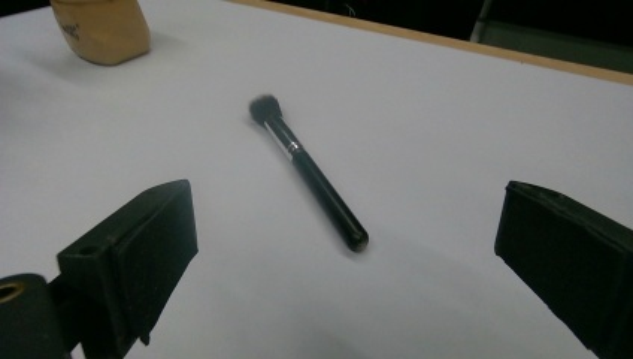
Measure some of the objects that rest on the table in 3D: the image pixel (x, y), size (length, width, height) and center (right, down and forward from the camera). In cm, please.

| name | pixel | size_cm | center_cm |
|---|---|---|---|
| black makeup brush | [266, 111] | [13.7, 1.8, 1.6] | [-1.1, -0.9, 19.9] |

